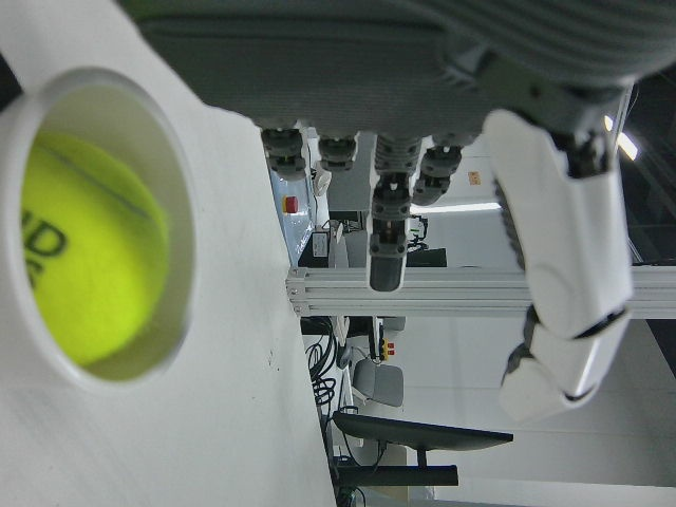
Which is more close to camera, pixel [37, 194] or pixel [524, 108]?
I'd say pixel [524, 108].

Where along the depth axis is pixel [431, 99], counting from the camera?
Depth: 8.7 centimeters.

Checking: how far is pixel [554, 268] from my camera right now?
It's about 8.5 centimeters away.

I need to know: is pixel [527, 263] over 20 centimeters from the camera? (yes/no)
No.

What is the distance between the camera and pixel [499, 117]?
I'd estimate 7.7 centimeters.

